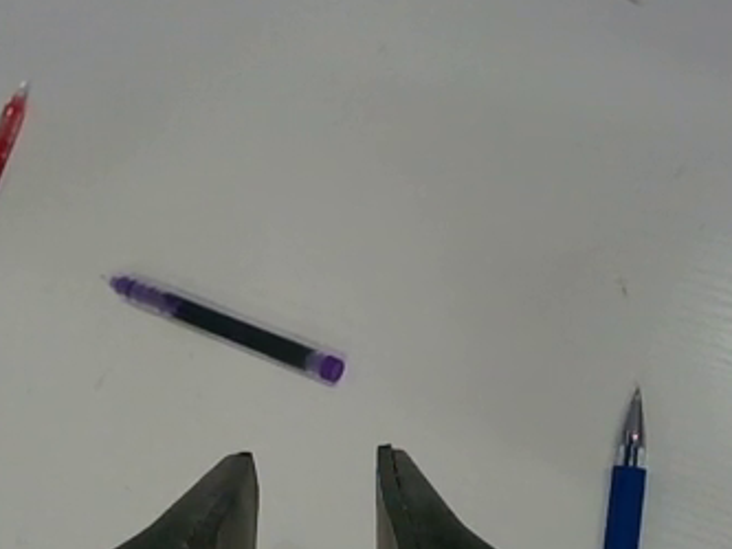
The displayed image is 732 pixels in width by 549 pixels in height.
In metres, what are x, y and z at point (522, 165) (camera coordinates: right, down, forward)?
(0.056, -0.038, 0.317)

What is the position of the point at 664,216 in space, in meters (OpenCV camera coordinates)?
(0.099, -0.019, 0.292)

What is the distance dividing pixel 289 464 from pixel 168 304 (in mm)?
87

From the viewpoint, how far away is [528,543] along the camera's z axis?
277 mm

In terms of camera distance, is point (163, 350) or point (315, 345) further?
point (163, 350)

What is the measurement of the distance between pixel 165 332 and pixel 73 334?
0.161ft

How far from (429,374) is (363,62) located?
0.132m

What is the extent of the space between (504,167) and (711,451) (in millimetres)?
121

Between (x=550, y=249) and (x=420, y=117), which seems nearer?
(x=550, y=249)

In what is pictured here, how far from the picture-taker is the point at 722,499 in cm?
26.0

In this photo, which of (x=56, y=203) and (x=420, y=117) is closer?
(x=420, y=117)

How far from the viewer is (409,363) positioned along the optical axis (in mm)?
311

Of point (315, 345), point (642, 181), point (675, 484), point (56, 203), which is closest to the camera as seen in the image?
point (675, 484)

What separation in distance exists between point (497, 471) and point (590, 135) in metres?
0.121

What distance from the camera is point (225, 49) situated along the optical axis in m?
0.387

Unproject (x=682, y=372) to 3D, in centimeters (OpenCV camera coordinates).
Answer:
(10.0, 3.1, 27.5)

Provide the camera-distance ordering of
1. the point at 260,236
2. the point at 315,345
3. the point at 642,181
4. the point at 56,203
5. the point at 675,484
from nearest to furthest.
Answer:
1. the point at 675,484
2. the point at 642,181
3. the point at 315,345
4. the point at 260,236
5. the point at 56,203

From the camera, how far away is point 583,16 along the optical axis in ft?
1.069

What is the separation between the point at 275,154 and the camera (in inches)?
14.19

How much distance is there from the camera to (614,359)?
28.5 centimetres

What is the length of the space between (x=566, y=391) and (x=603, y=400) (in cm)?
1.2

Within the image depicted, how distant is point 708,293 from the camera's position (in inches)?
11.01

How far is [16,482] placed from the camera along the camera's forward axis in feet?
1.194
